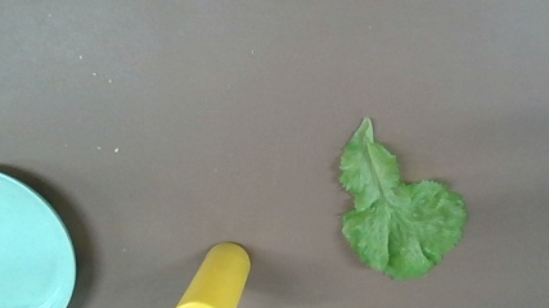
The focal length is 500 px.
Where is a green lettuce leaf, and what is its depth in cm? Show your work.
Pixel: (400, 227)
Edge pixels: (340, 169), (443, 255)
Size in pixels = √((443 − 340)² + (255 − 169)²) = 134 px
True size ≈ 14.0 cm
Distance = focal length × true size ÷ size in pixels = 500 × 14.0 ÷ 134 = 52.2 cm
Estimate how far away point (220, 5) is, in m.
0.467
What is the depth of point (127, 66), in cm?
47.9
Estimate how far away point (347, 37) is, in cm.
47.4
